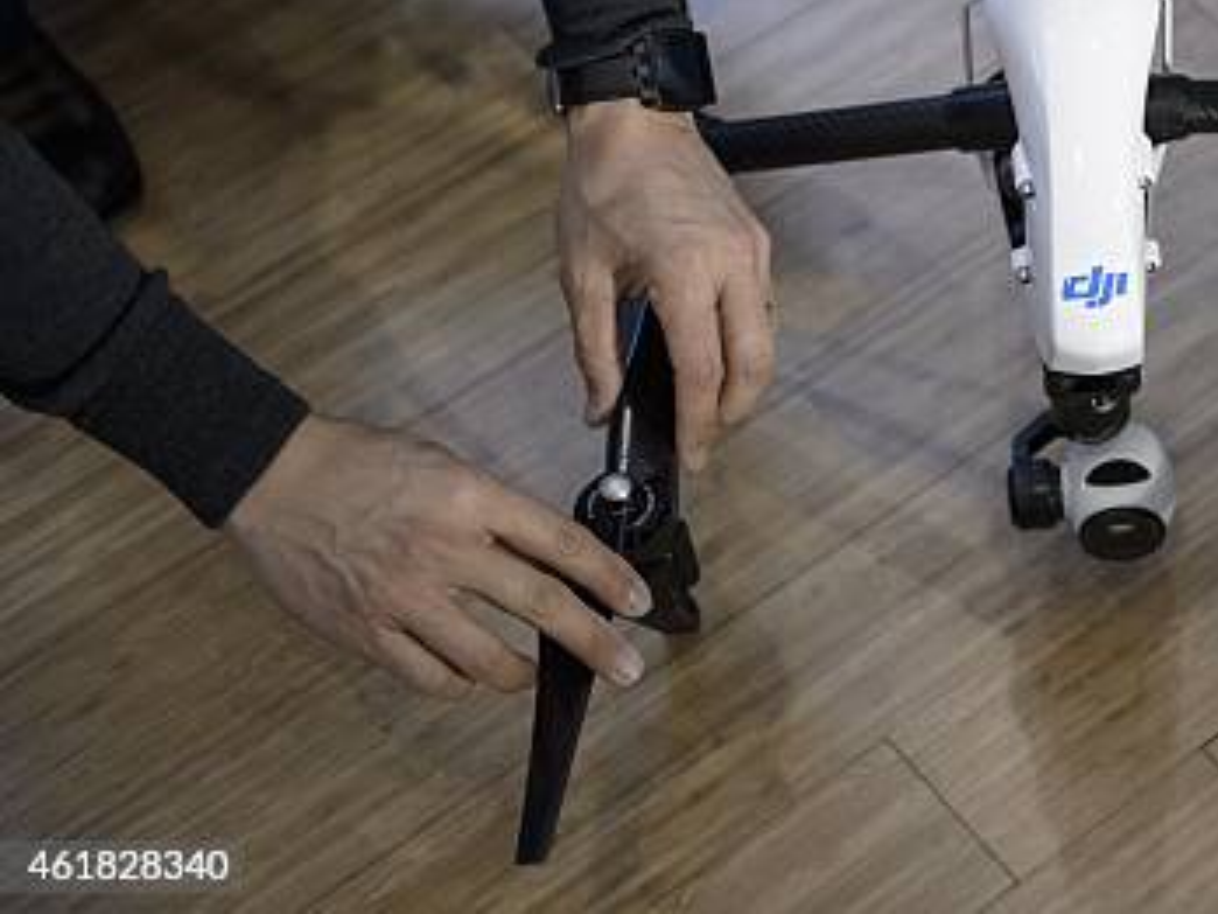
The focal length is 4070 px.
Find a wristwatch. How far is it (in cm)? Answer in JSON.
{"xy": [631, 71], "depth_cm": 169.0}
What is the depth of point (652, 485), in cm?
171.1
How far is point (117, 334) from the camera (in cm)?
160.2
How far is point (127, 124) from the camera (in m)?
2.11
